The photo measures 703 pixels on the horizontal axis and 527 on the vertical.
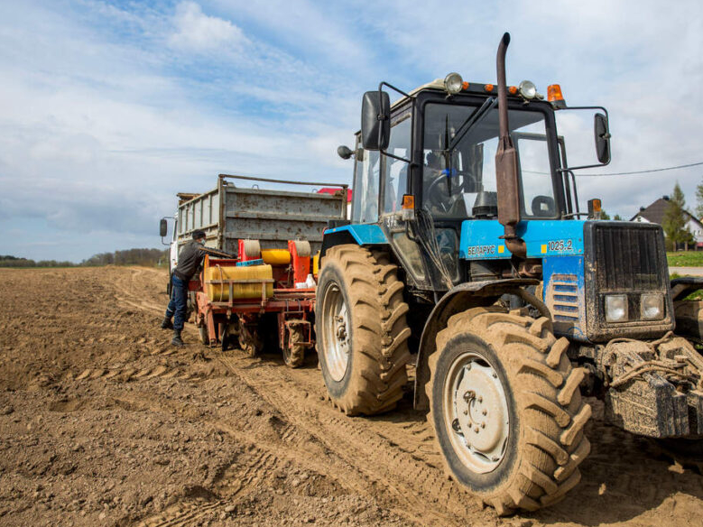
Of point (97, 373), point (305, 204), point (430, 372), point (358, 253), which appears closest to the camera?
point (430, 372)

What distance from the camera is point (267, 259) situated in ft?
32.0

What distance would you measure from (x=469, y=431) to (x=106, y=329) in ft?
27.0

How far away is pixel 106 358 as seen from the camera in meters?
7.68

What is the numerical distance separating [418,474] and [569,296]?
1572 mm

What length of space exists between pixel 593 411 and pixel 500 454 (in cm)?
251

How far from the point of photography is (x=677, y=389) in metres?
3.09

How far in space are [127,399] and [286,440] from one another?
2.01m

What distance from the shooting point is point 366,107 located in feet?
14.4

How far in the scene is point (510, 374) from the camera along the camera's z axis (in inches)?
120

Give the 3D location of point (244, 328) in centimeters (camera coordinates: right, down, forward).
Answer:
(-149, 92, 826)

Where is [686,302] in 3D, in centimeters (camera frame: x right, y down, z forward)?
(234, 27, 394)

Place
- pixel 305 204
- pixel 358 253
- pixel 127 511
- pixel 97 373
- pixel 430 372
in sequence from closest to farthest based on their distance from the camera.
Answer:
pixel 127 511 < pixel 430 372 < pixel 358 253 < pixel 97 373 < pixel 305 204

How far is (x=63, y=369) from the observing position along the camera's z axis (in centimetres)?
706

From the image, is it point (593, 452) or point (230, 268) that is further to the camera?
point (230, 268)

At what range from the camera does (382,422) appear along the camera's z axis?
5082 mm

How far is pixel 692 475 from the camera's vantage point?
377 cm

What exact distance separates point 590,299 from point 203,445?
288 cm

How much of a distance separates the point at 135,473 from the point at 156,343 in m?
5.63

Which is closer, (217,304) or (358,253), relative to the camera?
(358,253)

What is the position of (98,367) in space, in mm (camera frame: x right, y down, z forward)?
(-3033, 1258, 7221)

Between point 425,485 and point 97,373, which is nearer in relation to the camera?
point 425,485

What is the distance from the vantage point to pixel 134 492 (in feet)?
11.3
